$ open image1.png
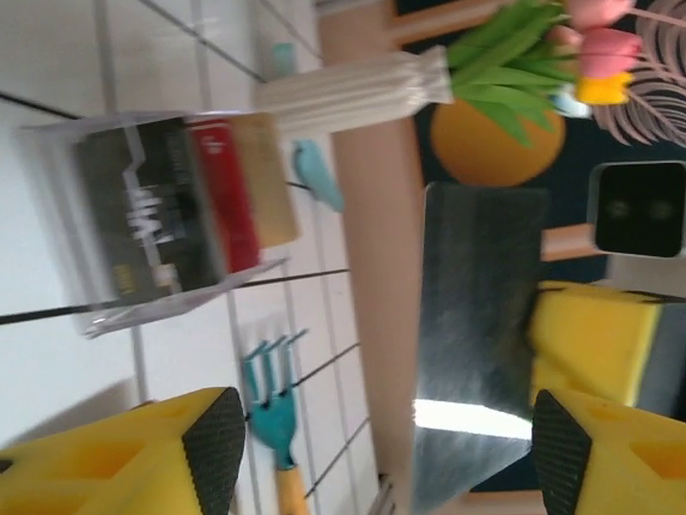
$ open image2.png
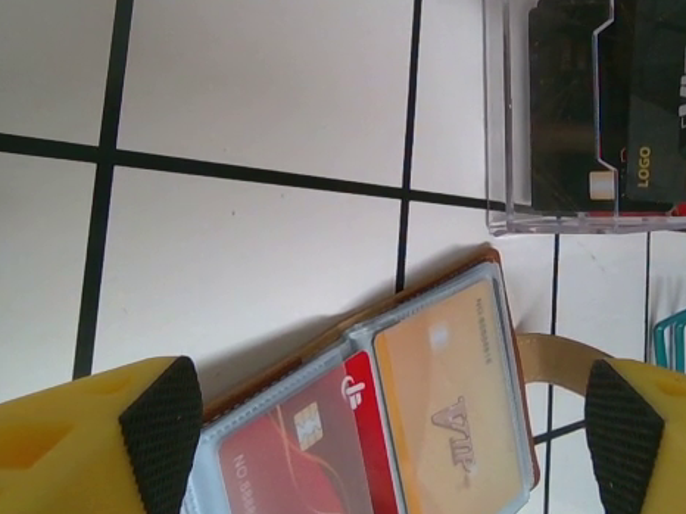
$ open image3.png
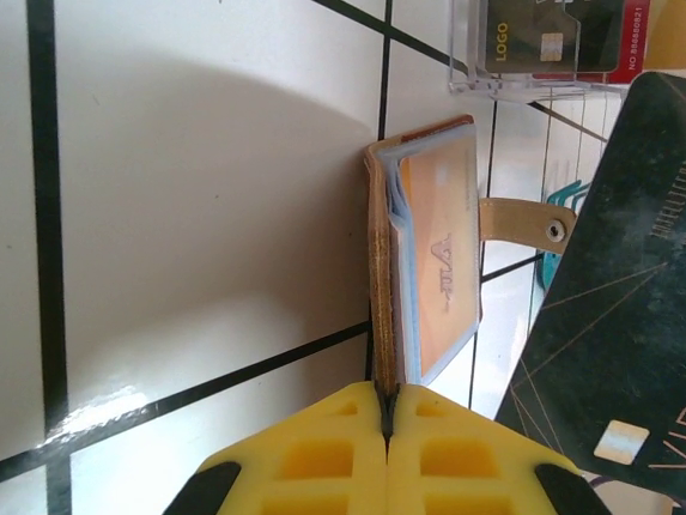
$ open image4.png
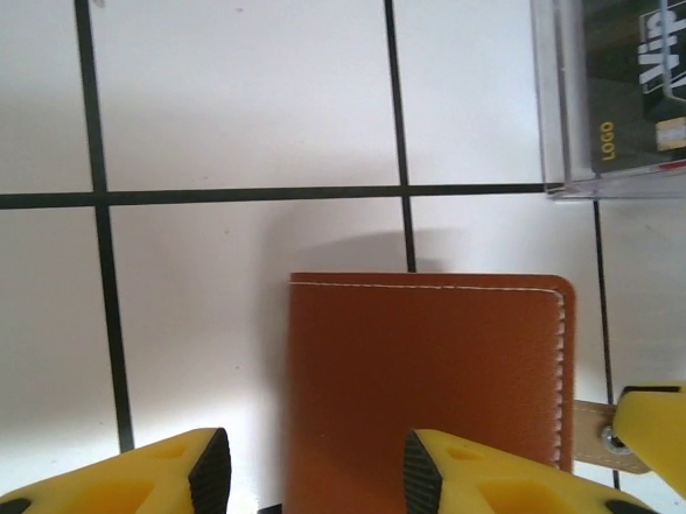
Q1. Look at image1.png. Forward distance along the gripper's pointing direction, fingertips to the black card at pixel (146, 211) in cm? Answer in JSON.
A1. {"answer_cm": 15.4}

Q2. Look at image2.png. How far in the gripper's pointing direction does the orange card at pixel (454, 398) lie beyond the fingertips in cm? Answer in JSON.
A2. {"answer_cm": 7.5}

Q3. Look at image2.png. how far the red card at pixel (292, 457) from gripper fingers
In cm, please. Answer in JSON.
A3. {"answer_cm": 7.5}

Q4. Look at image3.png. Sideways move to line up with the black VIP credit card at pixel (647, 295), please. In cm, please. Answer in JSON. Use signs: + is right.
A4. {"right_cm": 5.1}

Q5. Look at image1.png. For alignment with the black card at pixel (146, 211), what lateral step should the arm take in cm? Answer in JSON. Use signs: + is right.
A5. {"right_cm": -12.3}

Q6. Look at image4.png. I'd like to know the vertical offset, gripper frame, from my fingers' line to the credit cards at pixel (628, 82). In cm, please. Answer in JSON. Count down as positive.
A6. {"down_cm": -6.3}

